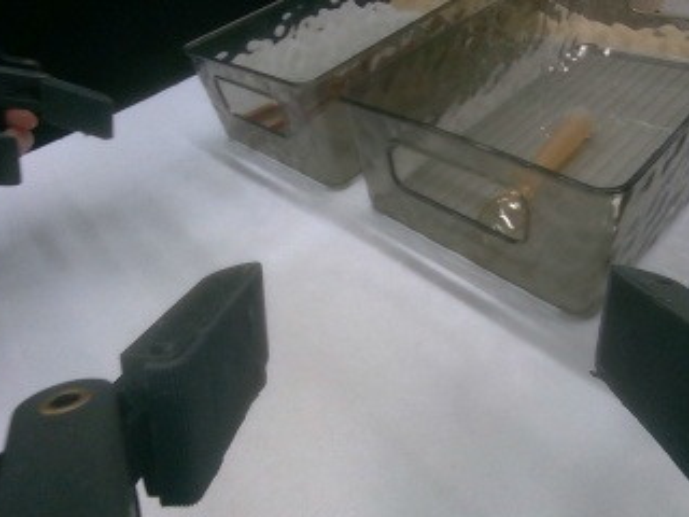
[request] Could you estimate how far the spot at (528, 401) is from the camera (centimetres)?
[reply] 18.7 cm
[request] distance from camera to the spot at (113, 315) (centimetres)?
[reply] 28.6 cm
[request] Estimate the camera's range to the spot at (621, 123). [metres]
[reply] 0.295 m
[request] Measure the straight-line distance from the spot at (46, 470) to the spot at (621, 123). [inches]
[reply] 13.5 in
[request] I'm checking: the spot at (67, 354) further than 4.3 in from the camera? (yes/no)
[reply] yes
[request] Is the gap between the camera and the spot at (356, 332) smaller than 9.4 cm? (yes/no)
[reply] no
